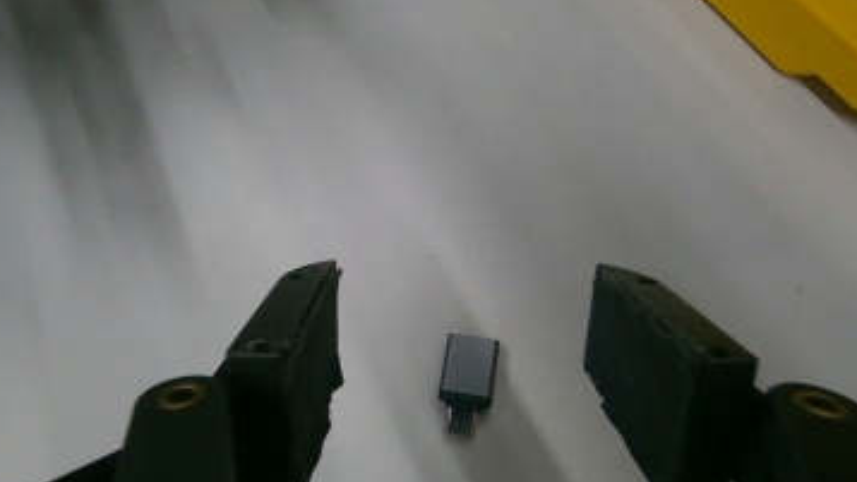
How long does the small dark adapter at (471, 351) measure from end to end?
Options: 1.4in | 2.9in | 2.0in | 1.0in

1.0in

